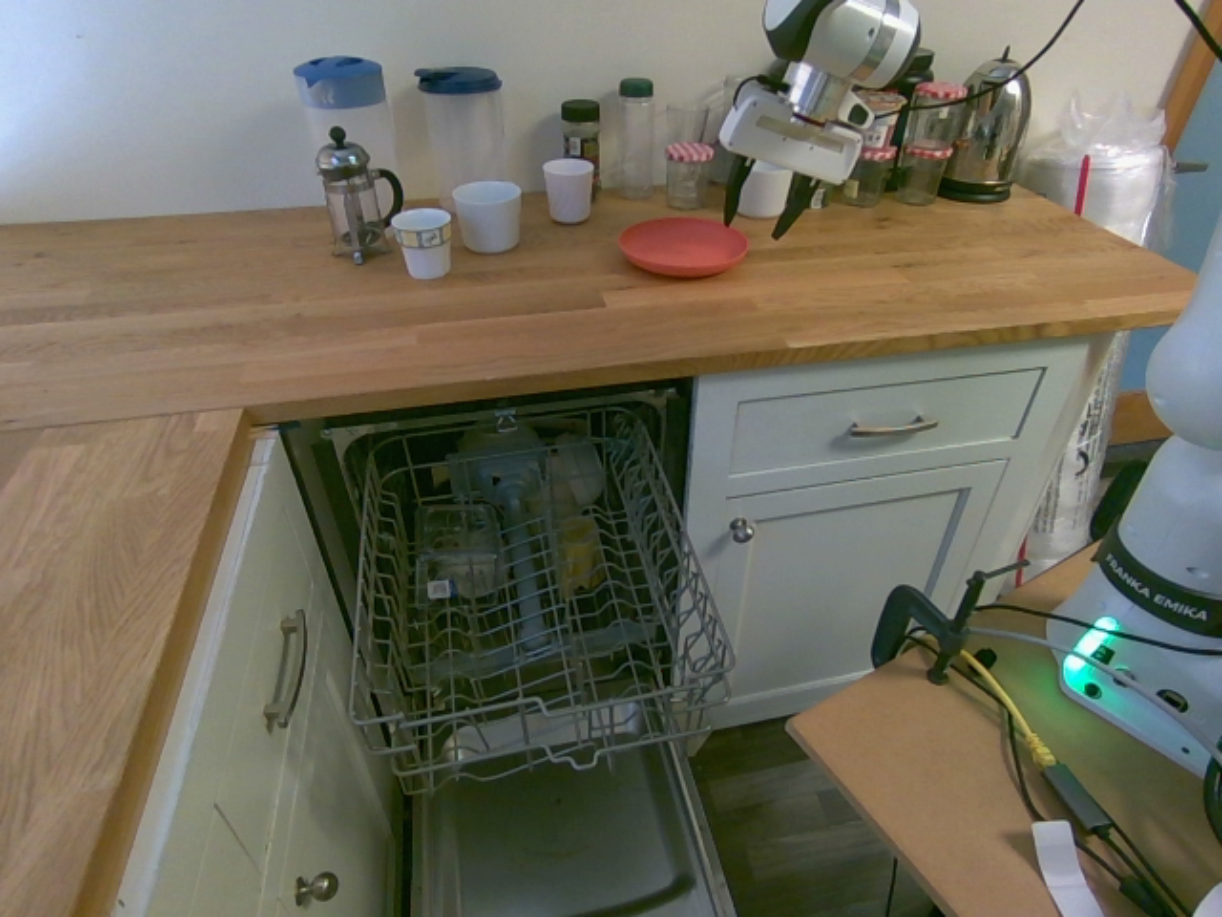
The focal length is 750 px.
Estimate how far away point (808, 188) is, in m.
1.056
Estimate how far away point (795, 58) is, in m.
0.855
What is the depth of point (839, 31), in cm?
82.0
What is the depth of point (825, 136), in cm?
101.0
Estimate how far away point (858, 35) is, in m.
0.825
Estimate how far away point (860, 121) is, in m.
0.990
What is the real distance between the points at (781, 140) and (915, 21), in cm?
20.7
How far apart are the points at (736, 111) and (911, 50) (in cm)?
21.7
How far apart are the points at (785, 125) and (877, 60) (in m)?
0.159
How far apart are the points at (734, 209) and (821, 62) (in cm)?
23.2
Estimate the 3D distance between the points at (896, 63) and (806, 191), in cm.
22.5
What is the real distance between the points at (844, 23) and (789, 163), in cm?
21.6
